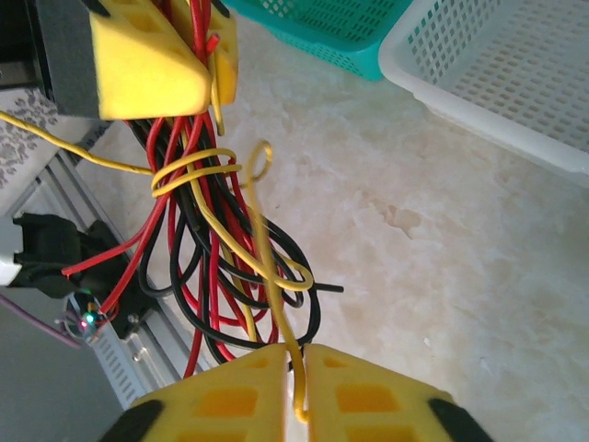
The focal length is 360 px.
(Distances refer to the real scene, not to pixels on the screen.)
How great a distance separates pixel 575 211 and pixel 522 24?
0.222m

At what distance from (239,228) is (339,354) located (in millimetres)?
79

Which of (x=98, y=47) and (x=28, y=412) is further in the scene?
(x=28, y=412)

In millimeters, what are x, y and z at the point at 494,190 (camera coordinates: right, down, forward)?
(205, -36, 369)

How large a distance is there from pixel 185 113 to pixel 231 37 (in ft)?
0.126

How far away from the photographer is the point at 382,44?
34.6 cm

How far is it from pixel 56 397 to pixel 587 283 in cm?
66.5

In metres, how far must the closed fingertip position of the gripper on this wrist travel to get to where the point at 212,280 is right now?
0.057

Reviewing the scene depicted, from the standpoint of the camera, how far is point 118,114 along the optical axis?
12.8 centimetres

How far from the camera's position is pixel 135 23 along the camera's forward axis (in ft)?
0.388

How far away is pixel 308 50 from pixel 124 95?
420mm

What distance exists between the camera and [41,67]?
0.487 ft

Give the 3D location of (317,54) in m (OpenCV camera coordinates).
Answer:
(0.032, -0.231, 0.490)

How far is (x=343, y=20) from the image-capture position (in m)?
0.506

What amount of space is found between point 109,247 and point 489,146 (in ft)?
1.726

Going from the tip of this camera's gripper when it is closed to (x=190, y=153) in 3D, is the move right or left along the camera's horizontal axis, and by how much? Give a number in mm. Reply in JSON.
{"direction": "left", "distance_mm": 42}

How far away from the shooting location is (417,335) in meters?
0.357

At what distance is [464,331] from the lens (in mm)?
343

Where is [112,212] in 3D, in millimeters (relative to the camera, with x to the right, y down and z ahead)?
(-292, -20, 578)

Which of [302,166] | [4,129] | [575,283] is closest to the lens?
[575,283]

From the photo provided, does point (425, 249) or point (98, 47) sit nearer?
point (98, 47)

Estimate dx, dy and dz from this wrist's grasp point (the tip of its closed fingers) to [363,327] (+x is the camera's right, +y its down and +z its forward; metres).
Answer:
(0.072, 0.072, 0.286)

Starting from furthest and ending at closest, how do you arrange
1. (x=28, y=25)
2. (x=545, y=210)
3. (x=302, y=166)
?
(x=302, y=166), (x=545, y=210), (x=28, y=25)

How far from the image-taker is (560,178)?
1.145 ft

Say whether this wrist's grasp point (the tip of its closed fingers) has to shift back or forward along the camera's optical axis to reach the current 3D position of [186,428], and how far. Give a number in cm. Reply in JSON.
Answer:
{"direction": "back", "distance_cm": 3.6}

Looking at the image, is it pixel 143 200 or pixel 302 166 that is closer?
pixel 302 166

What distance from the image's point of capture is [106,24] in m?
0.110
